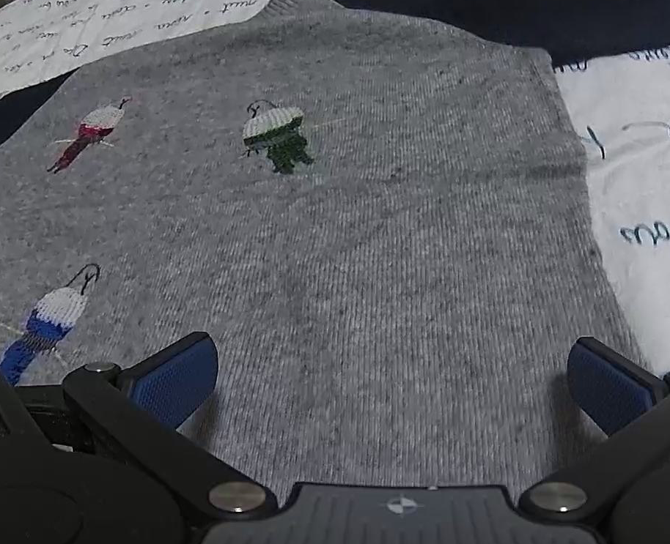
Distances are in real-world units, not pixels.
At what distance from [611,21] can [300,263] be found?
0.236m

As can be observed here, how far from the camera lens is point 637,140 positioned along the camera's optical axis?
213mm

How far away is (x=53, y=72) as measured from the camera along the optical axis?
1.458 feet

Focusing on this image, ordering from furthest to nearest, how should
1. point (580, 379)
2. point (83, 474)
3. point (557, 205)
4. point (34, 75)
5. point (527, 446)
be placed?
point (34, 75)
point (557, 205)
point (527, 446)
point (580, 379)
point (83, 474)

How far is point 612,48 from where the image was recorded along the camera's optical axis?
0.256 metres

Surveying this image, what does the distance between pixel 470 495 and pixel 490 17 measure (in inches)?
11.73

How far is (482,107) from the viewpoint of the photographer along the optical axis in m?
0.240

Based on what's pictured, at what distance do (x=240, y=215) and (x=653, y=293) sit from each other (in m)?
0.169

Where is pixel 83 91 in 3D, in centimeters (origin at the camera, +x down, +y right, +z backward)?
(-12.9, -19.2, -36.2)

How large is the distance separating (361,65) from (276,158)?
8.1 cm

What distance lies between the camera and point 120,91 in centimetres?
35.0

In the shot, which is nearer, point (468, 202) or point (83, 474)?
point (83, 474)

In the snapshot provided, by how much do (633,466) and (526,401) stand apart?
94mm

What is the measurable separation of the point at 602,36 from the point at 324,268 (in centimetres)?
21.2

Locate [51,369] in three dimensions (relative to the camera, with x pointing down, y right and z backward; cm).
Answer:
(4.3, -11.8, -20.3)

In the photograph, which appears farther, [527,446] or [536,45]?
[536,45]

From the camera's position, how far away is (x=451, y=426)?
154 millimetres

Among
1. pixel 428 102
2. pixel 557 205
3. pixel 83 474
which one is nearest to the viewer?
pixel 83 474

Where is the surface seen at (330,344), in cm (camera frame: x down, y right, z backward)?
(2.4, -0.2, -18.1)

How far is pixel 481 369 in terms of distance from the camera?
0.163 m

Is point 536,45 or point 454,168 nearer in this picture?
point 454,168

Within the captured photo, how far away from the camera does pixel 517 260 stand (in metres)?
0.185

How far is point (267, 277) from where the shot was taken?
208mm
